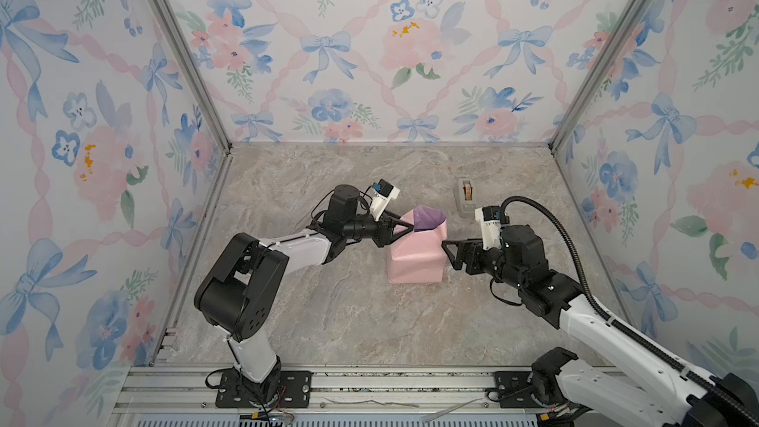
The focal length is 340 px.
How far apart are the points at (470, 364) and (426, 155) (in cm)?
67.0
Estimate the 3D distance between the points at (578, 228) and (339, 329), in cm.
76.3
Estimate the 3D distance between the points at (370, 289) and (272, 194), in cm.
44.3
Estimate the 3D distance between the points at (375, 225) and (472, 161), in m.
0.559
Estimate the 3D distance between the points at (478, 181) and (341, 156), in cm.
47.7
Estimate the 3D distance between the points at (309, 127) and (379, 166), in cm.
28.8
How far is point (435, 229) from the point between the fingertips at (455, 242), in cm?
5.7
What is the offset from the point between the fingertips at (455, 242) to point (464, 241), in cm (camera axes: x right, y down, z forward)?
-0.5, -1.9, -9.8
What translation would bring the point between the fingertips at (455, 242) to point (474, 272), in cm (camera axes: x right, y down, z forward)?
1.5, 4.7, -9.8
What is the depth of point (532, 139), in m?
1.294
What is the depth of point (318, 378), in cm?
78.6
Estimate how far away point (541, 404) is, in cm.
73.0
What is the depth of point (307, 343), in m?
0.822
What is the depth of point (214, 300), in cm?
48.8
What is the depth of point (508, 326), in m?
0.851
